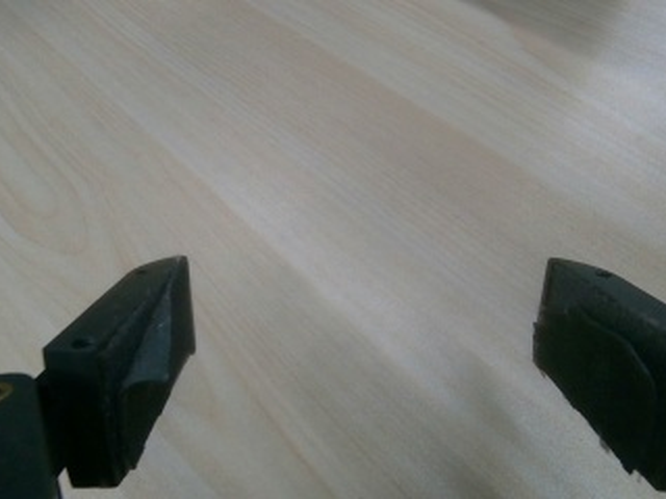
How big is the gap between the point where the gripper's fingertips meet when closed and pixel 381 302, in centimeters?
3.1

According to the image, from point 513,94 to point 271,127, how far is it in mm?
95

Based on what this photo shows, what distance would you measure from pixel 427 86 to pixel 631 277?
0.332 ft

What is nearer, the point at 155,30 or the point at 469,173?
the point at 469,173

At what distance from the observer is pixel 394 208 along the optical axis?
0.512 ft

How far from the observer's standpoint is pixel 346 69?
19.0cm

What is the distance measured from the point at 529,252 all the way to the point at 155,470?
0.421 feet

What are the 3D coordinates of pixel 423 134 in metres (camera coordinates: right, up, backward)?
(0.034, 0.043, -0.171)

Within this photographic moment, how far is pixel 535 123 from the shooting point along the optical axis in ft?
0.56

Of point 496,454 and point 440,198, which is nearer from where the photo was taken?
point 496,454

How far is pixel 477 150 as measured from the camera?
166 mm

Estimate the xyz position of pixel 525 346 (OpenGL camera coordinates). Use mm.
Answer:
(55, -28, -132)

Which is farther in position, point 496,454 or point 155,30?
point 155,30

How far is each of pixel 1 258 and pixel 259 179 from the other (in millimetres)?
96

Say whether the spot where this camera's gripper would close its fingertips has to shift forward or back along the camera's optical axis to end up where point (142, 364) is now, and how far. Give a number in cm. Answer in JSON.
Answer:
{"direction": "back", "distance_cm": 4.0}

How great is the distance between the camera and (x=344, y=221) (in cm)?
15.5

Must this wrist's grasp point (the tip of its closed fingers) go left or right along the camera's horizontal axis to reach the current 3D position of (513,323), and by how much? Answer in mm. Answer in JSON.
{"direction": "right", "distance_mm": 47}

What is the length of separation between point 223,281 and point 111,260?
0.04 metres

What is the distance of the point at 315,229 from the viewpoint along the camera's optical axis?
15.4 centimetres

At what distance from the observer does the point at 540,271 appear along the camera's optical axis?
5.60 inches

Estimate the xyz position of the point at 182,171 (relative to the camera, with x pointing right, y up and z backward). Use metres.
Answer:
(-0.057, 0.030, -0.170)

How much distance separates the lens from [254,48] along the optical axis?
200mm

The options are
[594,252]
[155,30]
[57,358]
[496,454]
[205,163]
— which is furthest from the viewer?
[155,30]

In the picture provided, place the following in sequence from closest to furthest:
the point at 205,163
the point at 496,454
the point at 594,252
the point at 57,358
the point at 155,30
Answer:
the point at 57,358
the point at 496,454
the point at 594,252
the point at 205,163
the point at 155,30

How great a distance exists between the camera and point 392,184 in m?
0.16

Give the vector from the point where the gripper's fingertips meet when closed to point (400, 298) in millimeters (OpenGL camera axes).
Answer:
(15, -9, -28)

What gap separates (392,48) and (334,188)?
76 millimetres
